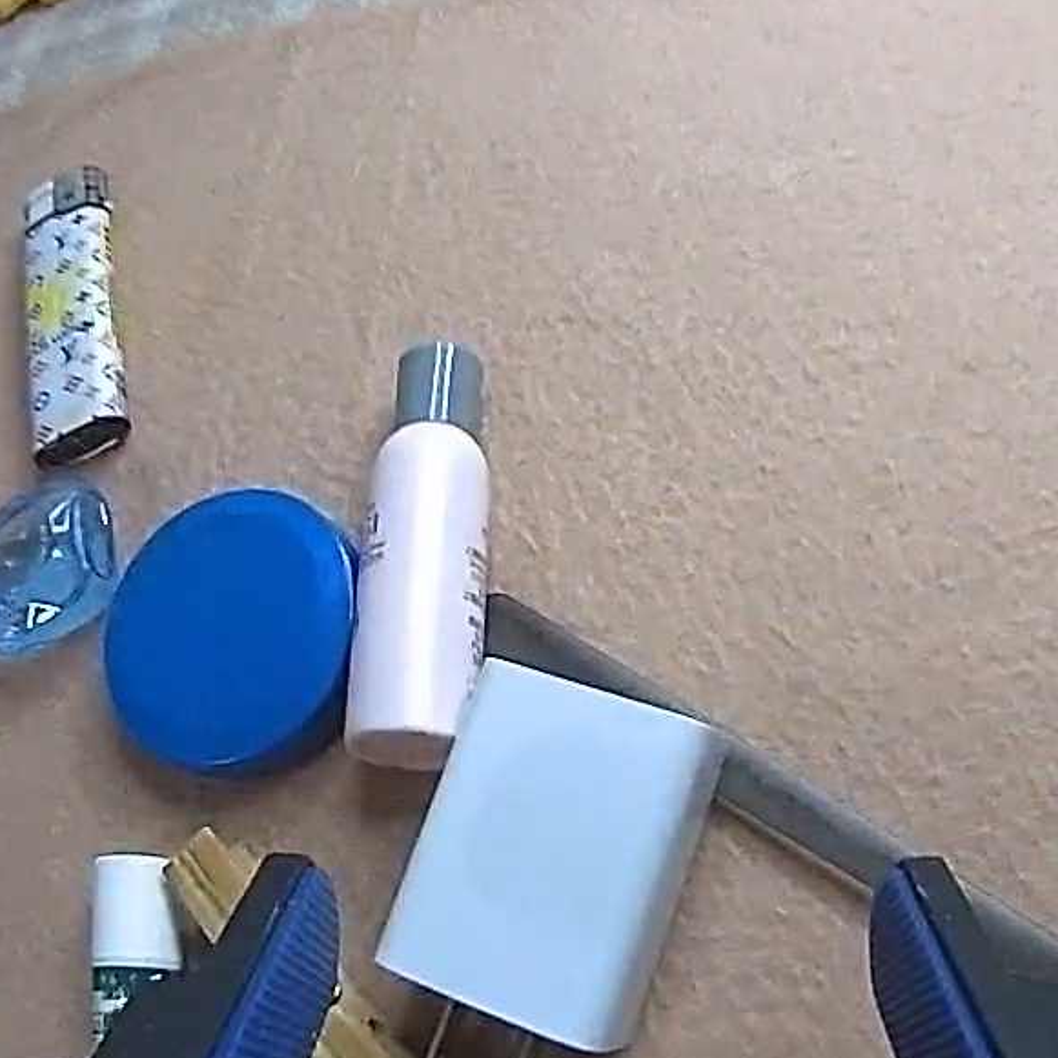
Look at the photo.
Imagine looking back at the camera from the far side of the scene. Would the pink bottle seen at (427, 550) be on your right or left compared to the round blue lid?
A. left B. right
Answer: A
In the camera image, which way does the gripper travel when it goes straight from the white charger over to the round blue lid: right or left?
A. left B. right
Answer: A
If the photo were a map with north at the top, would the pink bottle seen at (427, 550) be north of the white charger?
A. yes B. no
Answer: A
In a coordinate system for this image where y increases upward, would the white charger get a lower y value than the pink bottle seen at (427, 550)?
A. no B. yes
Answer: B
